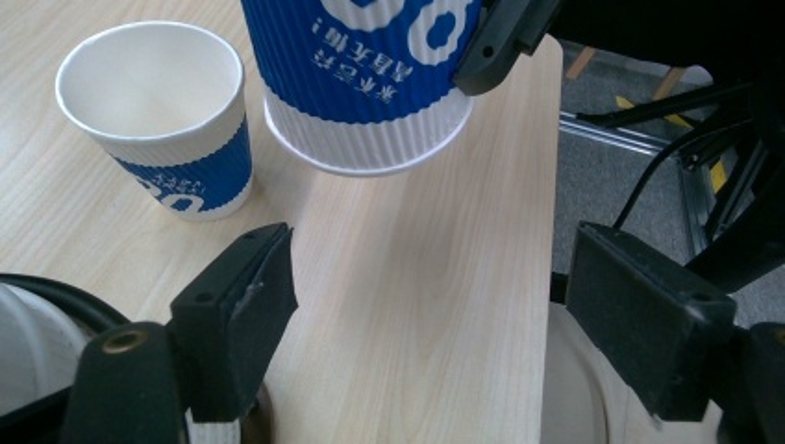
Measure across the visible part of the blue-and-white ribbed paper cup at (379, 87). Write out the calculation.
True span ~ 6.1 cm
Edge pixels: (265, 87), (465, 87)
Apparent span = 465 - 265 = 200 px
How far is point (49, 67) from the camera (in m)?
0.29
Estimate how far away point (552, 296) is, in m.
0.43
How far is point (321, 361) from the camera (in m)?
0.22
